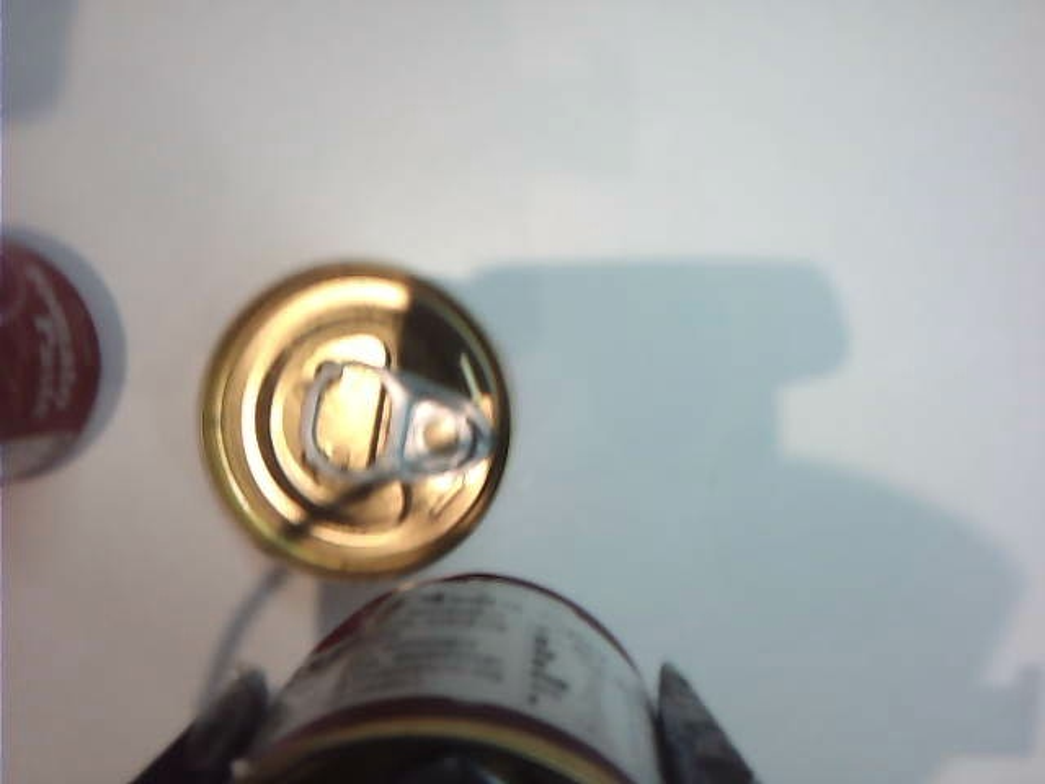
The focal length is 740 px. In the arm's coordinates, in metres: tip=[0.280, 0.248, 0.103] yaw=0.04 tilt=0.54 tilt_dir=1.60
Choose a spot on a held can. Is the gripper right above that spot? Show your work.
Held can: at (456, 670)
Going straight down, the gripper lands at: (462, 678)
Gap right in the image ≈ 0.001 m
Gap up in the image ≈ 0.009 m
Image right, in the arm's axes = (cos(yaw), sin(yaw)) = (cos(0.04), sin(0.04)) = (0.999, 0.040)
Image up, in the arm's axes = (-sin(yaw), cos(yaw)) = (-0.040, 0.999)
Move = gap right * image right + gap up * image up = 0.001 * (0.999, 0.040) + 0.009 * (-0.040, 0.999) = (0.001, 0.009) m
Goal = tip + move = (0.280, 0.248) + (0.001, 0.009) = (0.281, 0.257) m
Distance to move = sqrt(0.001^2 + 0.009^2) = 0.009 m
Lined up (within 0.02 m)? 0.009 < 0.02, so yes
